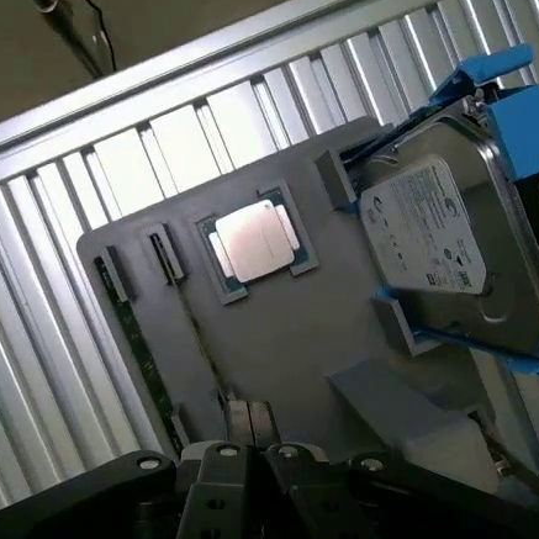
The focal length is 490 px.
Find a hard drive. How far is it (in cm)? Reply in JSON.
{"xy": [444, 241], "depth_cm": 20.8}
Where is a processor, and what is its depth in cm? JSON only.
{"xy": [258, 241], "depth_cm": 29.4}
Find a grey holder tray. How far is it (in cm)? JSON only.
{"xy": [310, 336], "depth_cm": 30.9}
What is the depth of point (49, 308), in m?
0.321
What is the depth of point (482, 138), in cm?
16.2
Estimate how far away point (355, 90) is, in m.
0.312
